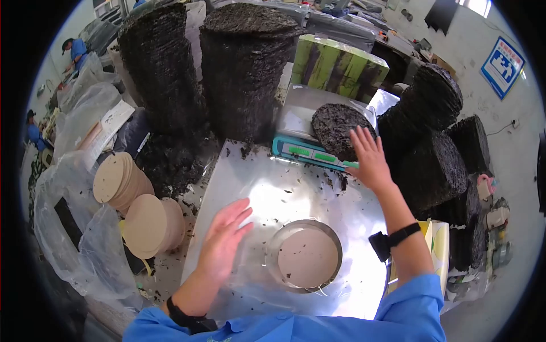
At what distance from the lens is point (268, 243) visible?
1.203 ft

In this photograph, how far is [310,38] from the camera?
480 mm

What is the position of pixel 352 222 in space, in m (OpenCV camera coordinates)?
(0.197, 0.149, 0.465)

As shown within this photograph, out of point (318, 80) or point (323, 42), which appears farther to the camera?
point (318, 80)

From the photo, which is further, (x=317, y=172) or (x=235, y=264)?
(x=317, y=172)

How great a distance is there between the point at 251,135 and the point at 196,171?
203 mm

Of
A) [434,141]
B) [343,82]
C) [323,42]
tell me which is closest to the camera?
[434,141]

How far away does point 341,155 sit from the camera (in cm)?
42.4

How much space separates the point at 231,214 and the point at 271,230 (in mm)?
158

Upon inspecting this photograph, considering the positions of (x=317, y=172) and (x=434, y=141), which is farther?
(x=317, y=172)

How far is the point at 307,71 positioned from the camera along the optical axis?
23.31 inches

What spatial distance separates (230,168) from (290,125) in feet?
0.692

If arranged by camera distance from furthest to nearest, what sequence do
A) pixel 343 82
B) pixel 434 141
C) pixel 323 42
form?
pixel 343 82, pixel 323 42, pixel 434 141

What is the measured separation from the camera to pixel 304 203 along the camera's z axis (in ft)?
1.587

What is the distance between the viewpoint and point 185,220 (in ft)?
1.428

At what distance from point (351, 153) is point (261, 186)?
262 millimetres

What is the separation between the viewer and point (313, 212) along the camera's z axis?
1.534 ft

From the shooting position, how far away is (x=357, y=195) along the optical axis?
0.506 meters

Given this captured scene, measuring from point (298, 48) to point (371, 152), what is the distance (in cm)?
43.3

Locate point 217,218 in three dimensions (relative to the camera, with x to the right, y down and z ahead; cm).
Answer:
(-11.5, 7.9, 27.3)

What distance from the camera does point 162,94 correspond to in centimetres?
37.3

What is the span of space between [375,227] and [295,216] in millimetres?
256

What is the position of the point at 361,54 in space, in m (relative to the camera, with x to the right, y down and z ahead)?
(0.272, -0.416, 0.478)
